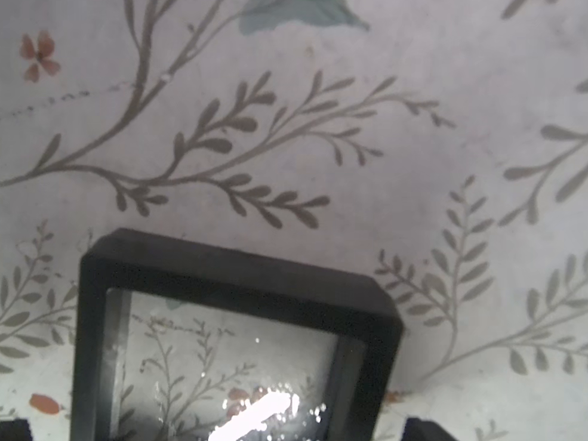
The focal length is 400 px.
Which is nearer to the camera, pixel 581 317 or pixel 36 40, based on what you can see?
pixel 36 40

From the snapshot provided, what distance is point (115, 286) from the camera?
0.273 ft

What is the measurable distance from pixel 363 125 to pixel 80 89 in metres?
0.069

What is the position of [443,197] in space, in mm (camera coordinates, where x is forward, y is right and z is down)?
(104, 34, -5)

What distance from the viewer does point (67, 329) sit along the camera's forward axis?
10.6 cm

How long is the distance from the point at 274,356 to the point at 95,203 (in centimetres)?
6.2

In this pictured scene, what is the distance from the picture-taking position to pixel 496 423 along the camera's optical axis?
12.0 cm

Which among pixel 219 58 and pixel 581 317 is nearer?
pixel 219 58

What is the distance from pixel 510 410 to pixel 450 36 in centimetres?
9.1

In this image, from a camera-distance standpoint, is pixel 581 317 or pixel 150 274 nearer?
pixel 150 274

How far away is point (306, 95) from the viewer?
0.096m

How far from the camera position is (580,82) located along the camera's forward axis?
0.100m

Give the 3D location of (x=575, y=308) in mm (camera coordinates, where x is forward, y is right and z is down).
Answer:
(113, 66, 20)

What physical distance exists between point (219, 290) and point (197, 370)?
3.8 centimetres

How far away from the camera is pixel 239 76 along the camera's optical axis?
0.306 ft

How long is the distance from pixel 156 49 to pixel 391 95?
56 millimetres

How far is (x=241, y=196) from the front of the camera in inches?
3.94

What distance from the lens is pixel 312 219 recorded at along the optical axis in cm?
10.3

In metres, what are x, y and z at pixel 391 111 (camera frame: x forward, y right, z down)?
(0.098, 0.021, -0.024)

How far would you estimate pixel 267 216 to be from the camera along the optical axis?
0.102 metres

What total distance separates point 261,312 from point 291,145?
38 millimetres
